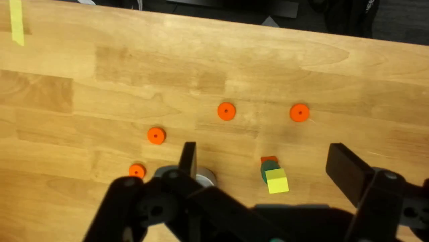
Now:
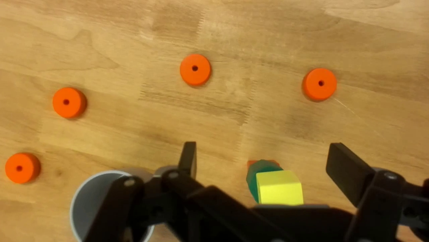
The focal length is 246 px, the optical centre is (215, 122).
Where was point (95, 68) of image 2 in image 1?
[167, 114]
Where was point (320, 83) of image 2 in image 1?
[299, 112]
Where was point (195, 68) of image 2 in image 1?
[226, 110]
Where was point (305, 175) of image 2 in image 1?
[293, 162]
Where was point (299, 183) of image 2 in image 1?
[285, 178]
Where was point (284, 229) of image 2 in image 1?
on the gripper
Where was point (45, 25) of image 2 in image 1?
[133, 92]
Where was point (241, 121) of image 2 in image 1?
[255, 136]
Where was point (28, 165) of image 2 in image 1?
[140, 170]
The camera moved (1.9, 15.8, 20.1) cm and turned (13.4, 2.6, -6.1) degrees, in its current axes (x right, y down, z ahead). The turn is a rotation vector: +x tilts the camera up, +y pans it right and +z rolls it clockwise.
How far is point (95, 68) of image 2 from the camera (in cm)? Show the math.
Same point in image 1: (167, 114)
Lens distortion: small
With the camera's turn undone = (167, 114) rotated by (-13.4, -2.6, 6.1) degrees = (152, 166)
Parallax in y = 166 - 68 = 98 px
Pixels from centre = 166 - 122 = 44 px
Depth = (focal length * move down - pixels from centre * move ahead) / parallax = (246 * 15.8 - 44 * 20.1) / 98 = (3886.8 - 884.4) / 98 = 3002.4 / 98 = 30.6 cm
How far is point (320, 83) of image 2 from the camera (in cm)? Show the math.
Same point in image 1: (299, 112)
Lens distortion: small
With the camera's turn undone = (299, 112) rotated by (-13.4, -2.6, 6.1) degrees = (286, 178)
Parallax in y = 178 - 83 = 95 px
Pixels from centre = 178 - 122 = 56 px
Depth = (focal length * move down - pixels from centre * move ahead) / parallax = (246 * 15.8 - 56 * 20.1) / 95 = (3886.8 - 1125.6) / 95 = 2761.2 / 95 = 29.1 cm
